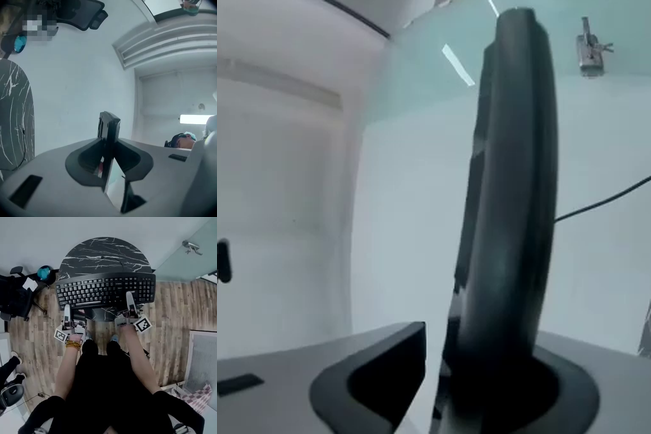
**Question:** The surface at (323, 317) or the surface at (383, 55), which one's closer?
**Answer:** surface at (383, 55)

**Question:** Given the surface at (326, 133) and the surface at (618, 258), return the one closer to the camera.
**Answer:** surface at (618, 258)

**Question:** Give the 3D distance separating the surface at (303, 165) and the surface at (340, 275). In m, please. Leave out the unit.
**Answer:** 1.27

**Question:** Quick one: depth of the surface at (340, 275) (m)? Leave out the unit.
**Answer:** 1.96

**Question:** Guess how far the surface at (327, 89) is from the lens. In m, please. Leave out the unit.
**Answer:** 1.94

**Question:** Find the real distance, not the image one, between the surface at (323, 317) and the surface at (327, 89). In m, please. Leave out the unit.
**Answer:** 2.76

